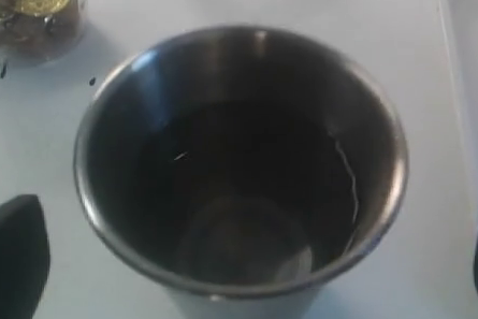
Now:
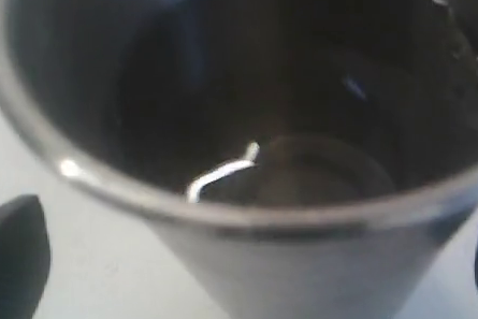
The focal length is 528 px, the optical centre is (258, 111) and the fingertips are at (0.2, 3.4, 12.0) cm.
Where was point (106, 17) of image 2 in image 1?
[125, 142]
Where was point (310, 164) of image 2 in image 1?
[248, 216]
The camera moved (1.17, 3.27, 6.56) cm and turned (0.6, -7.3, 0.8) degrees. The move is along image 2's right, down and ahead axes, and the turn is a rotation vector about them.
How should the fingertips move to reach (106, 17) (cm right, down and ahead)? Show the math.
In image 1: (125, 142)
Lens distortion: small
Corrected for the turn = (125, 142) rotated by (-0.6, 7.3, -0.8) degrees = (195, 148)
Parallax in y = 148 − 17 = 131 px
Pixels from centre = 148 − 111 = 37 px
Depth = (focal length × move down − pixels from centre × move ahead) ÷ parallax = (528 × 3.27 − 37 × 6.56) ÷ 131 = (1726.56 − 242.72) ÷ 131 = 1483.84 ÷ 131 = 11.3 cm
Right of the camera = (x − centre x) × depth ÷ focal length = (106 − 258) × 11.3 ÷ 528 = -3.3 cm
Down from the camera = (y − centre y) × depth ÷ focal length = (17 − 111) × 11.3 ÷ 528 = -2.0 cm
Offset = (right, down, depth) − fingertips = (-3.3, -2.0, 11.3) − (0.2, 3.4, 12.0) = (-3.5, -5.4, -0.7) cm
Is that point where the fingertips would close? no
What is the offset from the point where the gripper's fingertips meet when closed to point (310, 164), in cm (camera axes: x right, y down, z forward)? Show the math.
In image 1: (248, 216)
Lens distortion: small
Corrected for the turn = (248, 216) rotated by (-0.6, 7.3, -0.8) degrees = (317, 222)
Parallax in y = 222 − 164 = 58 px
Pixels from centre = 222 − 111 = 111 px
Depth = (focal length × move down − pixels from centre × move ahead) ÷ parallax = (528 × 3.27 − 111 × 6.56) ÷ 58 = (1726.56 − 728.16) ÷ 58 = 998.4 ÷ 58 = 17.2 cm
Right of the camera = (x − centre x) × depth ÷ focal length = (310 − 258) × 17.2 ÷ 528 = 1.7 cm
Down from the camera = (y − centre y) × depth ÷ focal length = (164 − 111) × 17.2 ÷ 528 = 1.7 cm
Offset = (right, down, depth) − fingertips = (1.7, 1.7, 17.2) − (0.2, 3.4, 12.0) = (1.5, -1.7, 5.2) cm
Is that point where the fingertips would close? no
